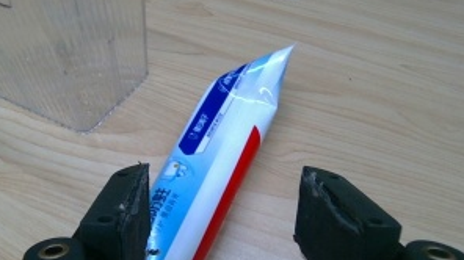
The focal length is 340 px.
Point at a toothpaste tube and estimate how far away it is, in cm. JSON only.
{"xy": [215, 174], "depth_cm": 17.3}
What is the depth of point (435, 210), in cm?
19.8
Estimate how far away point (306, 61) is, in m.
0.28
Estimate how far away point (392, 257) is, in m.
0.07
